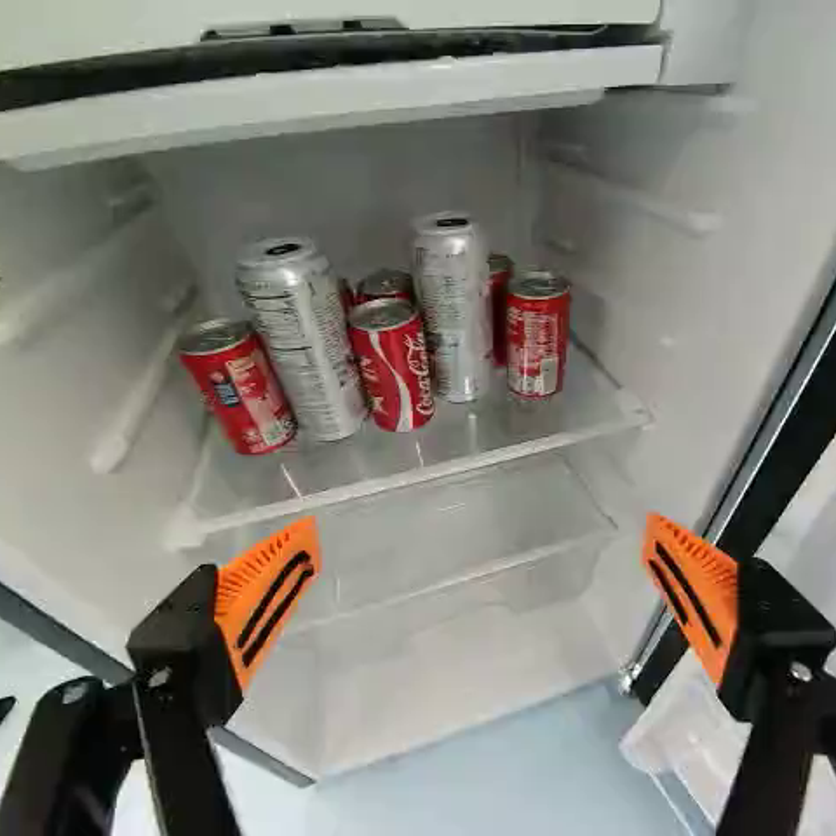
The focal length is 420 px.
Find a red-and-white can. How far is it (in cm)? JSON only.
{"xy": [537, 295], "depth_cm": 34.5}
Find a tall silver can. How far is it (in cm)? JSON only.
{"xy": [451, 251], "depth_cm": 31.6}
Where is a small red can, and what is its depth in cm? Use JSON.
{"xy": [385, 326], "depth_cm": 31.3}
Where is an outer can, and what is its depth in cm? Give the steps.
Location: (223, 357)
Edge pixels: (207, 323), (270, 449)
Size in pixels = sqrt((270 - 207)^2 + (449 - 323)^2) = 141 px
True size ≈ 10.9 cm
Depth = focal length * true size / size in pixels = 420 * 10.9 / 141 = 32.5 cm
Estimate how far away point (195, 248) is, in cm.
42.1
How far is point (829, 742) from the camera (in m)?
0.10
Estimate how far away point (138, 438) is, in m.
0.29
